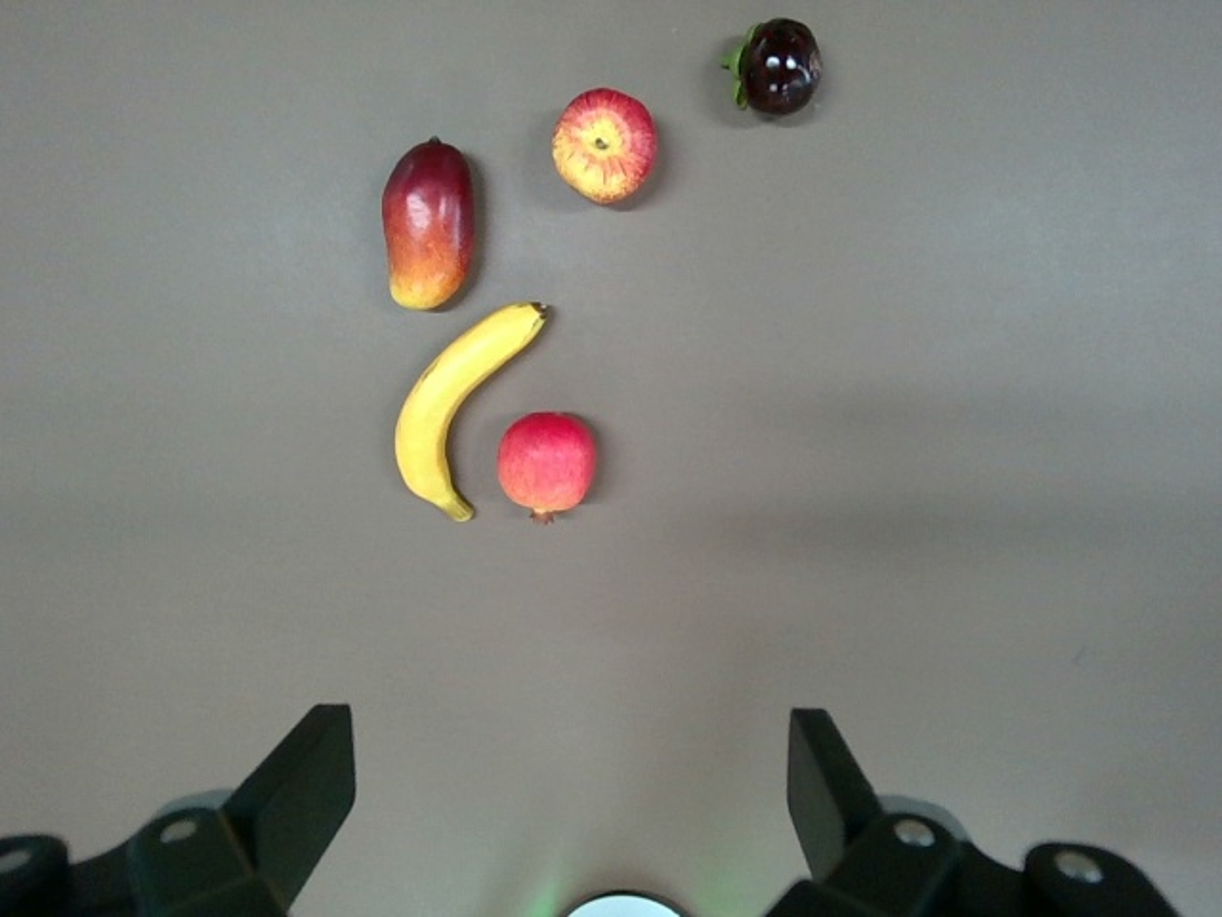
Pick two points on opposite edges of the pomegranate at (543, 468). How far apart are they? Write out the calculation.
Physical span ≈ 7.2 cm
Edge pixels: (499, 468), (594, 468)
Apparent span = 594 - 499 = 95 px
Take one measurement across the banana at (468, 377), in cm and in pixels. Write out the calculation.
Physical span ≈ 16.2 cm
Edge pixels: (423, 498), (493, 312)
Apparent span = √((493 - 423)² + (498 - 312)²) = 199 px
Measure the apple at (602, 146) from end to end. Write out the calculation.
Physical span ≈ 7.2 cm
Edge pixels: (567, 181), (643, 106)
Apparent span = √((643 - 567)² + (181 - 106)²) = 107 px
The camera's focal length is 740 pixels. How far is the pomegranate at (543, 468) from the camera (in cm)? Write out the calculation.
Distance from the camera = focal length · physical span / apparent span = 740 · 7.2 / 95 = 56.1 cm
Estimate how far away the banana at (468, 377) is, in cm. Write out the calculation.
Distance from the camera = focal length · physical span / apparent span = 740 · 16.2 / 199 = 60.2 cm
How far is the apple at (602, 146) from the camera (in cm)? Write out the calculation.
Distance from the camera = focal length · physical span / apparent span = 740 · 7.2 / 107 = 49.8 cm
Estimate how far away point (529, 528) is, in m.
0.64
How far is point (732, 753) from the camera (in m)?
0.67
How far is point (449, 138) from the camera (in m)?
0.57
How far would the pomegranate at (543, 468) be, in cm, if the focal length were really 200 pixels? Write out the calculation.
Distance from the camera = focal length · physical span / apparent span = 200 · 7.2 / 95 = 15.2 cm
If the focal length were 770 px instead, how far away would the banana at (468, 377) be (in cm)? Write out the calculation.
Distance from the camera = focal length · physical span / apparent span = 770 · 16.2 / 199 = 62.7 cm
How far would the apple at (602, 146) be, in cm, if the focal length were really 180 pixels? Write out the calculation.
Distance from the camera = focal length · physical span / apparent span = 180 · 7.2 / 107 = 12.1 cm
